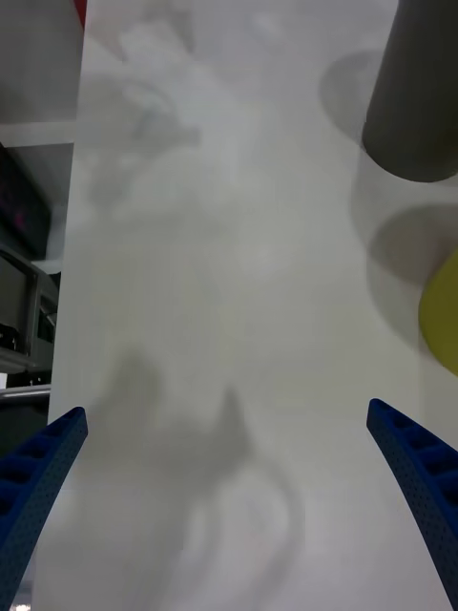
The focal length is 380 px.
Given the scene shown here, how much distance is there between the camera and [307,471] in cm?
37.6

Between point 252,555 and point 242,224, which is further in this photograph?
point 242,224

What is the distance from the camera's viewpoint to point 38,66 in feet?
3.509

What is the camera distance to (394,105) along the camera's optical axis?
17.65 inches

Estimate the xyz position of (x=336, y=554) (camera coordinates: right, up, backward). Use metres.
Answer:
(0.104, -0.231, -0.348)

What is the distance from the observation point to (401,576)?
34.1 cm

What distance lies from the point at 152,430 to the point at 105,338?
4.55 inches

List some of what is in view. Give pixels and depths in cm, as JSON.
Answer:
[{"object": "green bin", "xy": [443, 314], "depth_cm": 38.6}, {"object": "gray bin", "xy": [421, 95], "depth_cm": 41.2}]

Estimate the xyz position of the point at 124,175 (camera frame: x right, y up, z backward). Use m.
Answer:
(-0.139, 0.184, -0.517)

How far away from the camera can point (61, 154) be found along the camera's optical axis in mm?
1221

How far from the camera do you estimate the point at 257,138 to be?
0.549 m

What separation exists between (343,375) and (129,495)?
0.835 feet

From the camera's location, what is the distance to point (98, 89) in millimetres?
582

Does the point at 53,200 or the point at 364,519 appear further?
the point at 53,200

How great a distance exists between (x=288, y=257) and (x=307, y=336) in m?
0.106

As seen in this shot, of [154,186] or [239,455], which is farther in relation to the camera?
[154,186]

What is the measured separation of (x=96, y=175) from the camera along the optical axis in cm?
51.6

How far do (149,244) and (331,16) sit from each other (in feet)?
1.833
